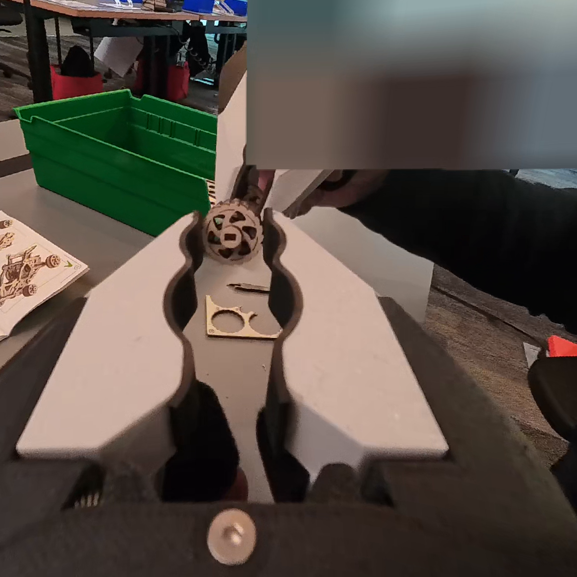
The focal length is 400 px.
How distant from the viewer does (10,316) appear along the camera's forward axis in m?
0.309

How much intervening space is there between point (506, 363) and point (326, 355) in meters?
1.682

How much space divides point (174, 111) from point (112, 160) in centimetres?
21.5

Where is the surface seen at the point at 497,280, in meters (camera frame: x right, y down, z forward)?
(0.170, -0.009, 0.366)

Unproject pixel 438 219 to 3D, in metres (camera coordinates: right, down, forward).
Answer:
(0.113, -0.055, 0.328)

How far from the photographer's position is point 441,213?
1.069 feet

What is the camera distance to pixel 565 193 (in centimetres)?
35.4

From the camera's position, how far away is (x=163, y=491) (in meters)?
0.253

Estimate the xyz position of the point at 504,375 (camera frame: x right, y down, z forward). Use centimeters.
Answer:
(71.4, 28.7, 151.7)

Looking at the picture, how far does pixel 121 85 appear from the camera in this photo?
11.582 feet

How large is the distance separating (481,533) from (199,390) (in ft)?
0.904

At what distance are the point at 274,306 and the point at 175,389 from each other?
45 millimetres

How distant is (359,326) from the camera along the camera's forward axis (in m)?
0.089

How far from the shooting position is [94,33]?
198.2 centimetres

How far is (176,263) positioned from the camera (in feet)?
0.334

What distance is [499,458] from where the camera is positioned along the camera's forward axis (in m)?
0.069
